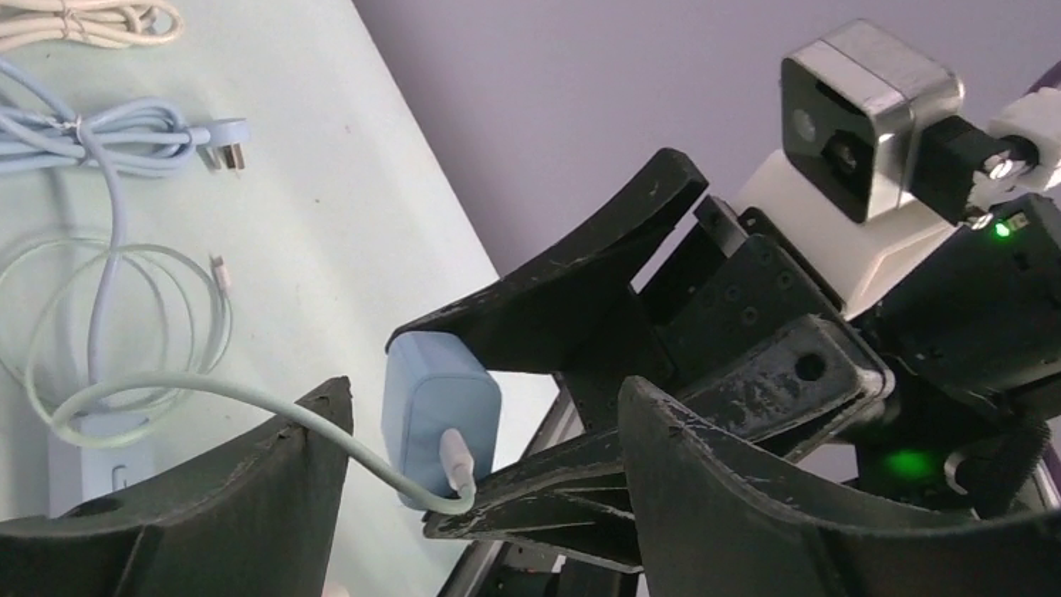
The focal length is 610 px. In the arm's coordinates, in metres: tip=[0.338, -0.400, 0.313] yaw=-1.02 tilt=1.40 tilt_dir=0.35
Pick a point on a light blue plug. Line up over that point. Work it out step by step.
Light blue plug: pixel (442, 390)
Going straight down, the gripper lands at: (408, 410)
Offset right in the picture ~ 0.006 m
Offset up in the picture ~ 0.006 m
Picture right, in the arm's axes = (cos(yaw), sin(yaw)) = (cos(-1.02), sin(-1.02)) = (0.523, -0.852)
Picture up, in the arm's axes = (-sin(yaw), cos(yaw)) = (0.852, 0.523)
Move = offset right * picture right + offset up * picture up = 0.006 * (0.523, -0.852) + 0.006 * (0.852, 0.523) = (0.008, -0.002) m
Target = tip + move = (0.338, -0.400) + (0.008, -0.002) = (0.346, -0.402) m
Distance to move = sqrt(0.008**2 + (-0.002)**2) = 0.008 m
Lined up already (within 0.02 m)? 0.008 < 0.02, so yes
